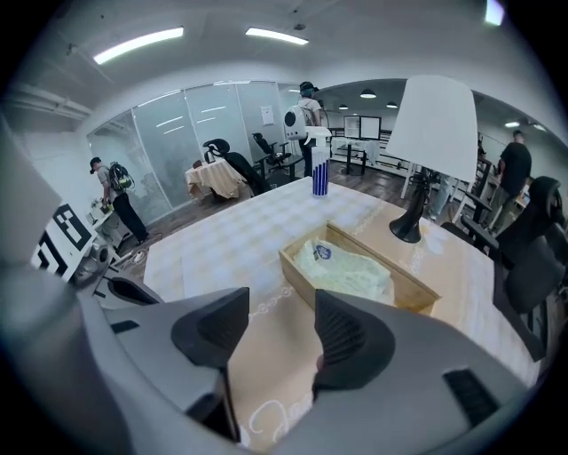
Input: Find the depth of the surface at (264,342).
Output: 0.17 meters
Input: Find the depth of the tissues at pixel (347,266).
Output: 0.16 meters
Input: Find the depth of the wood holder at pixel (295,277).
Output: 0.20 meters
Input: Find the depth of the surface at (194,138).
Output: 2.21 meters
Input: Find the depth of the surface at (268,105).
Output: 2.76 meters
